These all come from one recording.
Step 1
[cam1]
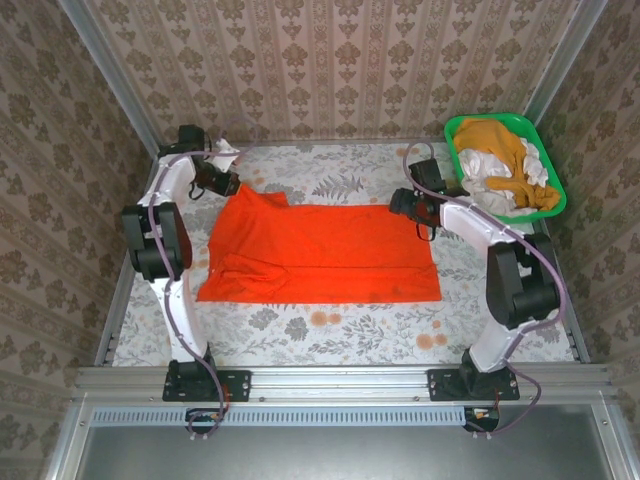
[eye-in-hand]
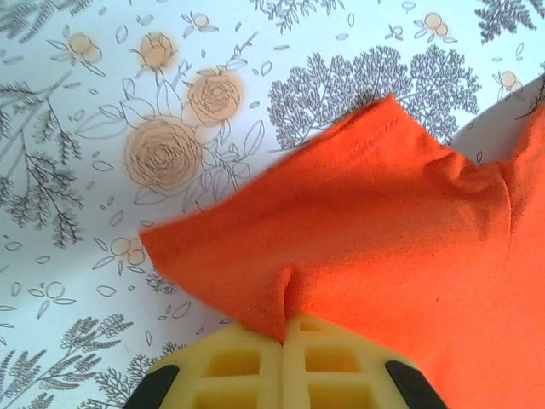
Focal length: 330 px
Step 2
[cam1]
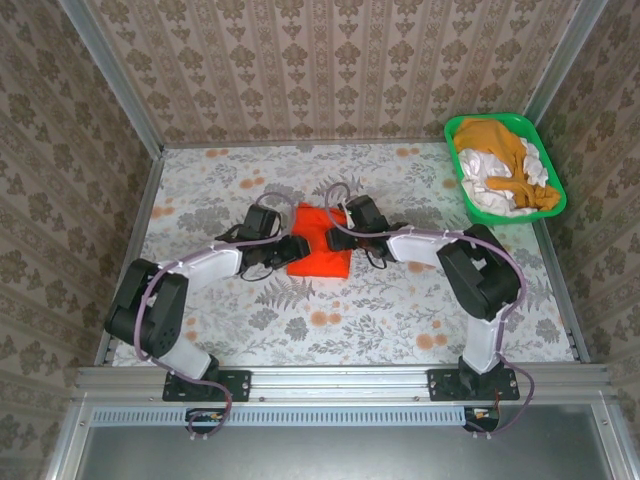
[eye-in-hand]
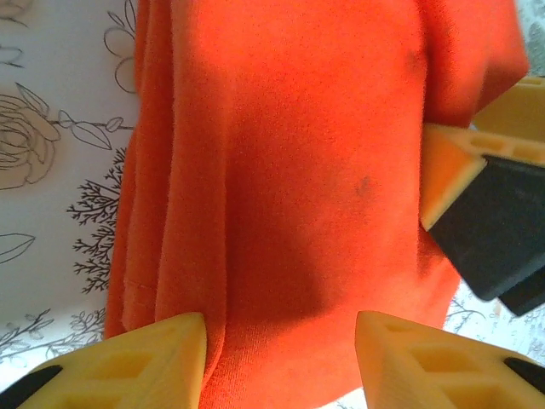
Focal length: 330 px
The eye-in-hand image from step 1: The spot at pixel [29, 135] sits 16.6 cm from the camera.
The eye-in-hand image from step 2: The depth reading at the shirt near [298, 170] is 9.9 cm.
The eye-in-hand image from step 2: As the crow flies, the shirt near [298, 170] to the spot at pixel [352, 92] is 3.1 cm.
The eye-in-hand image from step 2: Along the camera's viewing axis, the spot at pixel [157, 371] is 6.2 cm out.
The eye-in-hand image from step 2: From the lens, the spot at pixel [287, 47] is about 9.3 cm away.
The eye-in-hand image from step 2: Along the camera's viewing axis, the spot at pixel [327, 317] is 11.0 cm out.
